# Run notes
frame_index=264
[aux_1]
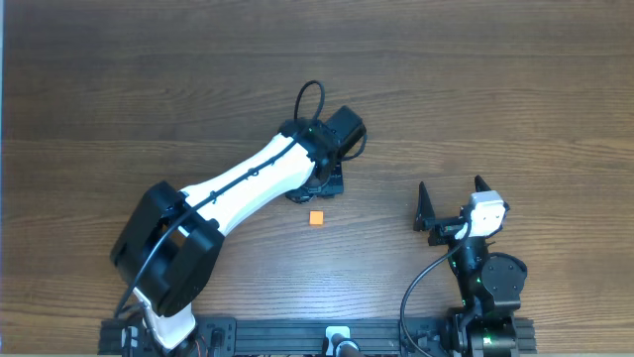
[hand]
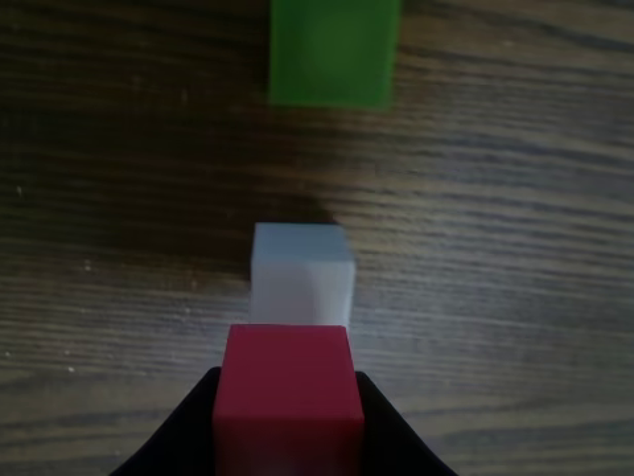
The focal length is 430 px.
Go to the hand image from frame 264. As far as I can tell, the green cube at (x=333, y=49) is 8.6 centimeters from the camera.
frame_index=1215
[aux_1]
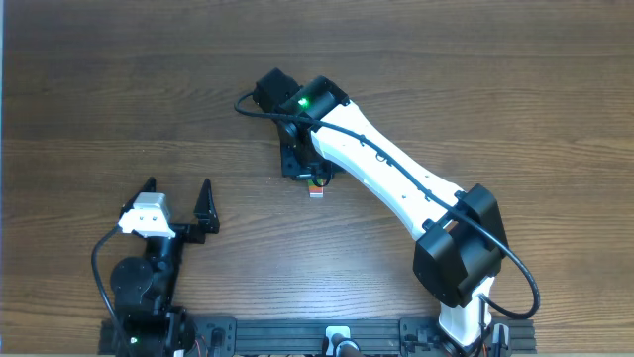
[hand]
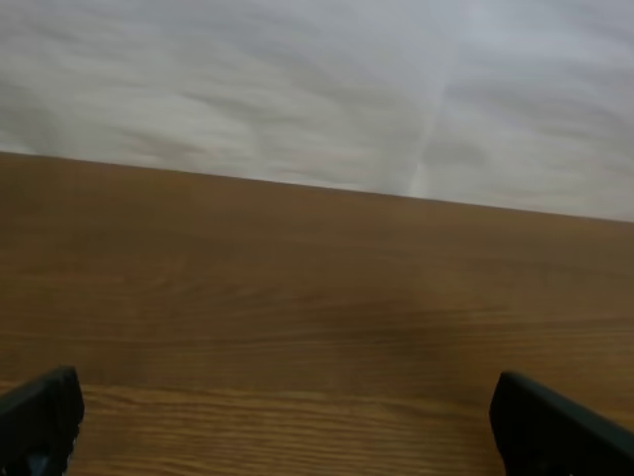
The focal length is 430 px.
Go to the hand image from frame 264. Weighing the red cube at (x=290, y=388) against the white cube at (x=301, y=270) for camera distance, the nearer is the red cube.
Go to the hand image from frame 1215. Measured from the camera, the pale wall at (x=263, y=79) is 56.2 centimeters away.
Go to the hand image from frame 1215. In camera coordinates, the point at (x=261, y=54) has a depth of 54.7 centimeters.
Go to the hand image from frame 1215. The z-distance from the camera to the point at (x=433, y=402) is 32.9 centimeters.
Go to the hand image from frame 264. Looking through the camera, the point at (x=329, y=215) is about 12.9 centimeters away.
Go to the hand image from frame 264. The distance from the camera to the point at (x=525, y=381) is 16.0 centimeters.
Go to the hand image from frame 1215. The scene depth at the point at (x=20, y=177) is 50.3 centimeters.
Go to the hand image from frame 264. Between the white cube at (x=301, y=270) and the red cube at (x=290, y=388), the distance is 3.4 centimeters.
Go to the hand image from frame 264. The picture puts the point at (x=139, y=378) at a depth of 14.5 centimeters.
